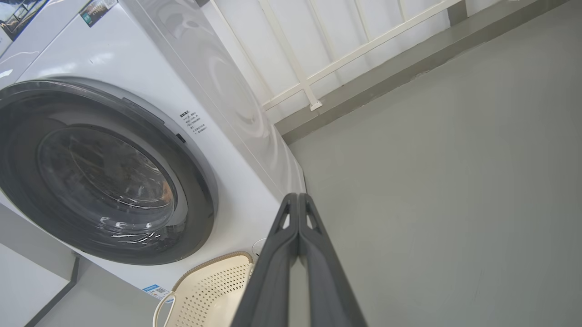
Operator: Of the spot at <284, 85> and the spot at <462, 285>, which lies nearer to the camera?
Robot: The spot at <462, 285>
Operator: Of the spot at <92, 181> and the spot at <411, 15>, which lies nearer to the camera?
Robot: The spot at <92, 181>
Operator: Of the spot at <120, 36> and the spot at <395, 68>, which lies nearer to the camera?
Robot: The spot at <120, 36>
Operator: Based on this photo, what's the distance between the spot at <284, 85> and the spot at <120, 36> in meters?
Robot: 0.868 metres
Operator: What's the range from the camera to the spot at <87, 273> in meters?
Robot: 1.260 metres
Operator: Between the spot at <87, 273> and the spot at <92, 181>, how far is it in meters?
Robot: 1.187 metres
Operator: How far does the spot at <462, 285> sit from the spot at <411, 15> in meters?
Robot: 1.157 metres
